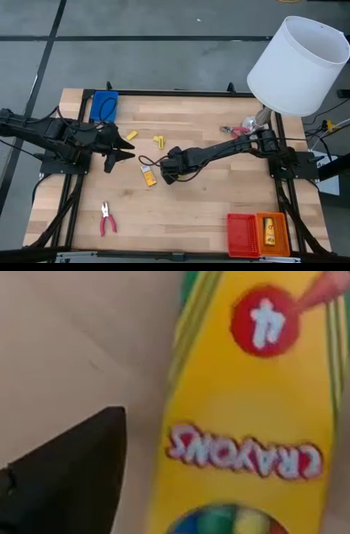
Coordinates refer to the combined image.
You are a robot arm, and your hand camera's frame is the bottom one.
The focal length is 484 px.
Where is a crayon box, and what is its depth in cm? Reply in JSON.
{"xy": [264, 371], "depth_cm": 9.9}
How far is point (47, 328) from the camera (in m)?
0.11
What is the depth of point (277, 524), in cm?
10.0
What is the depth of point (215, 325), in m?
0.10
